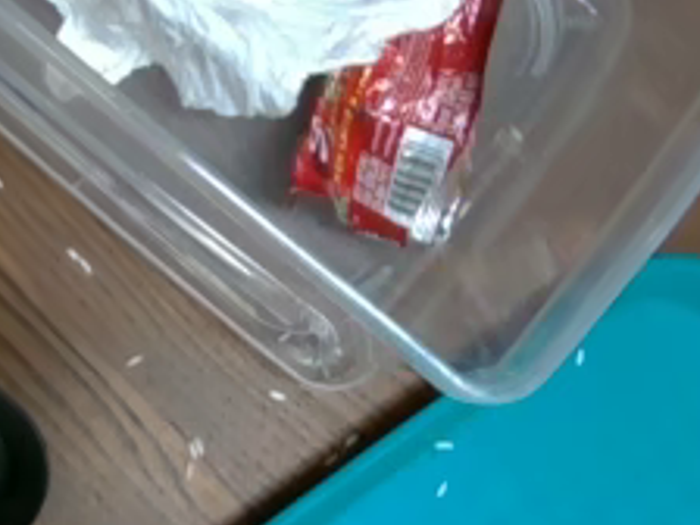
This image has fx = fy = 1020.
How much distance separates the camera from pixel (323,167) in cm?
33 cm
Could you tell me how far apart pixel (510,170) and pixel (464,192) really are in cm?
2 cm
Compute the depth of pixel (510,170) in camera coordinates. I need it in cm.
39 cm
I'd like to know which is nearer the camera: pixel (70,454) or pixel (464,192).
Pixel (70,454)
What's the distance between pixel (385,448) and pixel (135,454) in cm?
9 cm
Need depth of pixel (510,117) from the camera. I need it in cm.
39 cm
Pixel (385,448) — depth in cm?
35 cm
Tell me the distance between pixel (323,167) and pixel (70,454). I need it in cm.
12 cm
